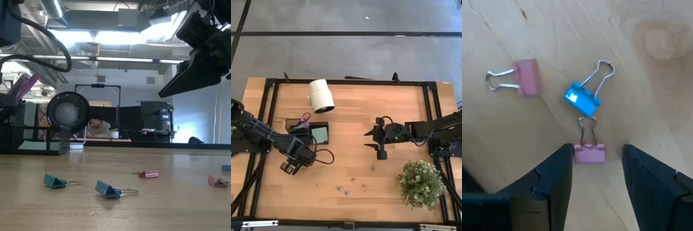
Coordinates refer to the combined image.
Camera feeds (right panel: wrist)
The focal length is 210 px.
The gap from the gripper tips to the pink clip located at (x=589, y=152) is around 1.1 cm.
